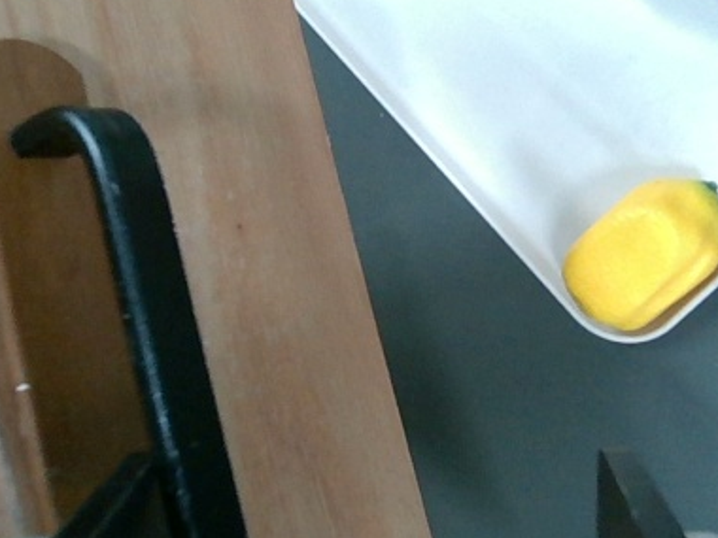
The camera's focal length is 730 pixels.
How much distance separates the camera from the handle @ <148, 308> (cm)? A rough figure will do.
Around 13cm
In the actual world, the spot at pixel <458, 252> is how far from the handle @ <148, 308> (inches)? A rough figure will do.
Around 12in
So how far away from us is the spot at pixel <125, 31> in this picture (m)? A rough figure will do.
Around 0.19m
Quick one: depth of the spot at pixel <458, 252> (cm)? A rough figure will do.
Around 41cm
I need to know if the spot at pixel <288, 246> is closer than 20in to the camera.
Yes
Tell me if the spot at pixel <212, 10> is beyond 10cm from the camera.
Yes
